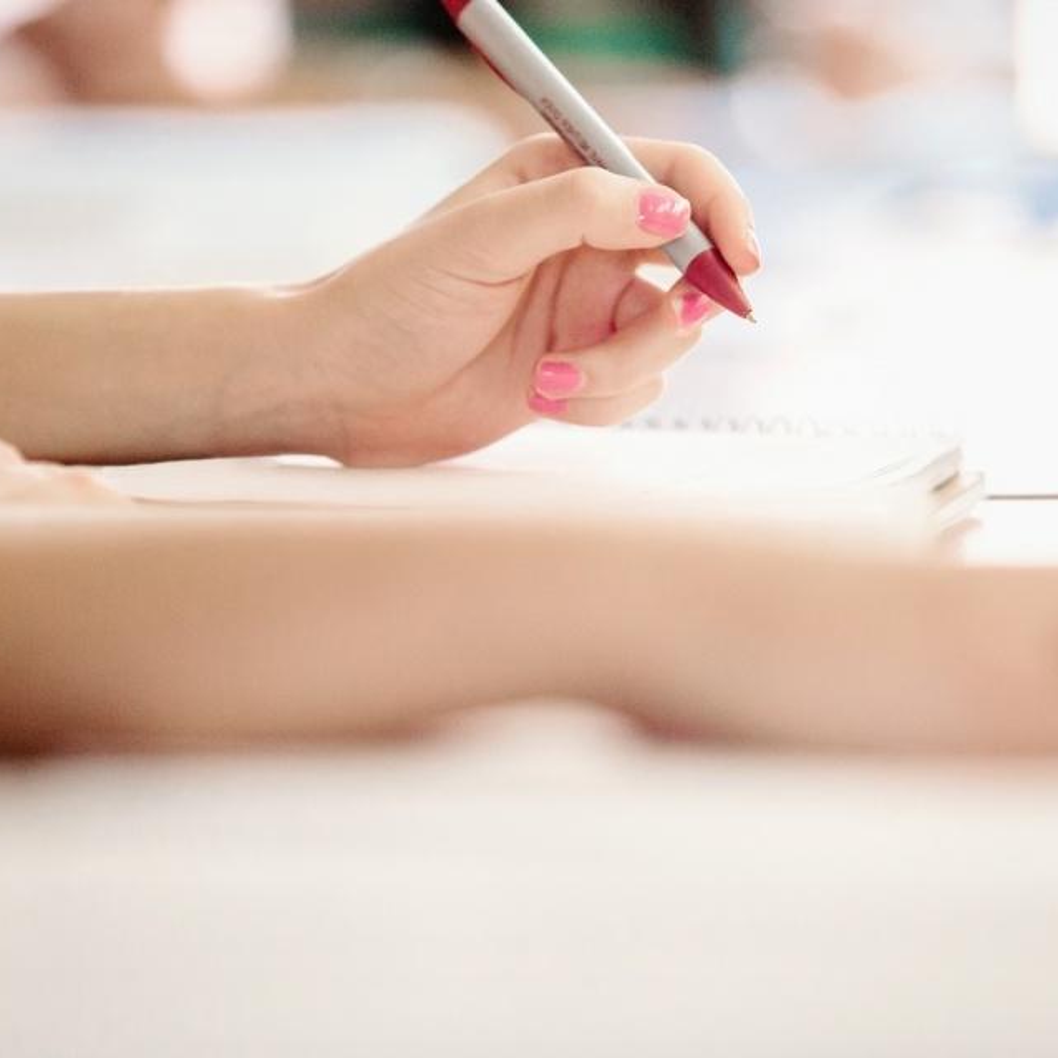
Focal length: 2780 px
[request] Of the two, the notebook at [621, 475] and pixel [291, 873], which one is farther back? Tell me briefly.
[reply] The notebook at [621, 475] is farther.
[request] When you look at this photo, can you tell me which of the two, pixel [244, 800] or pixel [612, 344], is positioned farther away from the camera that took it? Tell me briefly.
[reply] Pixel [612, 344].
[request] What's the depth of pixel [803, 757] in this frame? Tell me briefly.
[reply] It's 56.2 centimeters away.
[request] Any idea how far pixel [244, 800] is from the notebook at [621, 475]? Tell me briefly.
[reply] I get 31.8 centimeters.
